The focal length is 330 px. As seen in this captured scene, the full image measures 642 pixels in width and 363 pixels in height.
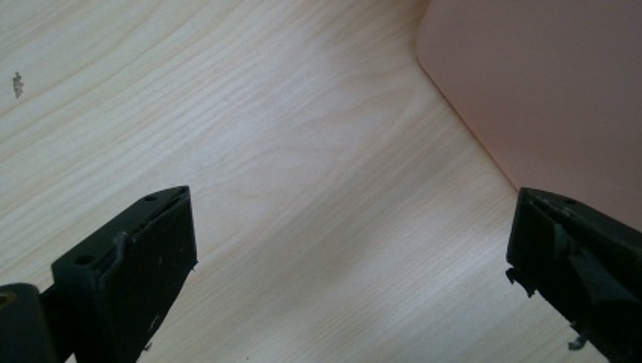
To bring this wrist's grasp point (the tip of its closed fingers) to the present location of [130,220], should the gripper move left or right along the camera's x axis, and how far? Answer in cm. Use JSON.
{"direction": "left", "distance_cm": 5.0}

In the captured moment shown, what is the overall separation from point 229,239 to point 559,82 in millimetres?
167

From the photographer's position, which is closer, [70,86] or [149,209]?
[149,209]

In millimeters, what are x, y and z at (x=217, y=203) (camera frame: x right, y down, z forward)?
(-59, 12, 187)

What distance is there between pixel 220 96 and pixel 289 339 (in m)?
0.144

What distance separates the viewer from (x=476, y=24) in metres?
0.133

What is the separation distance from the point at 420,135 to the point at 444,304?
9.5 cm

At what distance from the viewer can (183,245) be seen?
83mm

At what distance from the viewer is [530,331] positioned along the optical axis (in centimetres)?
17.6

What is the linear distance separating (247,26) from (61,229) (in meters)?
0.161

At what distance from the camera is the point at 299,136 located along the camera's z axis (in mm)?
190

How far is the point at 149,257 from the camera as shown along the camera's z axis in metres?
0.070

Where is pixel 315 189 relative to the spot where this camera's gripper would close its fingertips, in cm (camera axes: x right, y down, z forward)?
(-1.3, -0.3, 7.3)

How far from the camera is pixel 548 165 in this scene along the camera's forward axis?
14.6cm

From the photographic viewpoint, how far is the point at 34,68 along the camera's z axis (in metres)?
0.198

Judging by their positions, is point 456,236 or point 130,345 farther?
point 456,236

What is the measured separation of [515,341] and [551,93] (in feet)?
0.434

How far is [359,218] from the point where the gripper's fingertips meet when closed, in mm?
73

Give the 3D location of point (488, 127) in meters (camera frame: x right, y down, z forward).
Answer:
(0.086, -0.028, 0.169)

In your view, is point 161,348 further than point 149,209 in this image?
Yes

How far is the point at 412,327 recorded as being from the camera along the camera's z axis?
17.8 centimetres

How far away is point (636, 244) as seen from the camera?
0.200ft

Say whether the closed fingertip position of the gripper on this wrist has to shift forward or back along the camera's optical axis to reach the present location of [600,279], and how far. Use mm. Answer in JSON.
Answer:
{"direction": "back", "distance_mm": 49}

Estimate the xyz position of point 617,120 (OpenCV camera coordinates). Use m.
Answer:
(0.096, -0.020, 0.105)

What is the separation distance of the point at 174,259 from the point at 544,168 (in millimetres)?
157
